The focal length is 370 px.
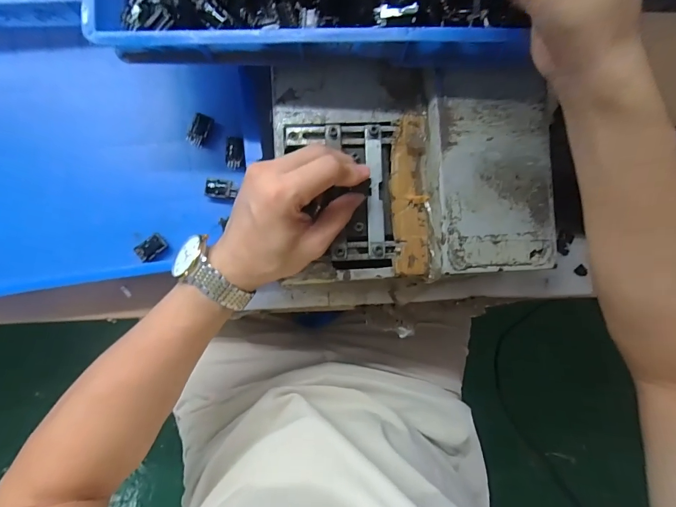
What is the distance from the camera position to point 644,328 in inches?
10.73

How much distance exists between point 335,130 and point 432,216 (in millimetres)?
116

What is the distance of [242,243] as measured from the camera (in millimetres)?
286

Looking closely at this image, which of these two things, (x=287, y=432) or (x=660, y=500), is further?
(x=287, y=432)

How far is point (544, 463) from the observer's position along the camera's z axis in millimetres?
447

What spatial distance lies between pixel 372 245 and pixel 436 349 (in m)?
0.251

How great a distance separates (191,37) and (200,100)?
0.131 m

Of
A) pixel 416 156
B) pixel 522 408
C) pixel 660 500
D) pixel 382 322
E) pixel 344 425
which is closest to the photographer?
pixel 660 500

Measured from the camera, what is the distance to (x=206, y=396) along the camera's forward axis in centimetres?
45.8

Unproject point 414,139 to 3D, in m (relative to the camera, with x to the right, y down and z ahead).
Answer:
(0.069, -0.104, 0.340)

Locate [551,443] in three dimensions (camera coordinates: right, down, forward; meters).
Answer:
(0.261, 0.233, 0.458)

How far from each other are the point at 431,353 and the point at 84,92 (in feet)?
1.704

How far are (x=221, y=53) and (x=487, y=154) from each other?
0.805ft

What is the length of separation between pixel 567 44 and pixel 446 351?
1.287ft

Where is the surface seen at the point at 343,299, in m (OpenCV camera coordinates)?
(0.006, 0.052, 0.423)

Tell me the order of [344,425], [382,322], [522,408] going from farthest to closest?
1. [522,408]
2. [382,322]
3. [344,425]

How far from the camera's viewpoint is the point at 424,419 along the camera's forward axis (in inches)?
18.32

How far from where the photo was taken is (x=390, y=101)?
343 millimetres

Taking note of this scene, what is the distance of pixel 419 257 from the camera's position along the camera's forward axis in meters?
0.339

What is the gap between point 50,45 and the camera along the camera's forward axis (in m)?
0.389

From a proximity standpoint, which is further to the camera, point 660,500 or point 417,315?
point 417,315

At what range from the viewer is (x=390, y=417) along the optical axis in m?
0.413

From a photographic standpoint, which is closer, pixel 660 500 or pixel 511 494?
pixel 660 500
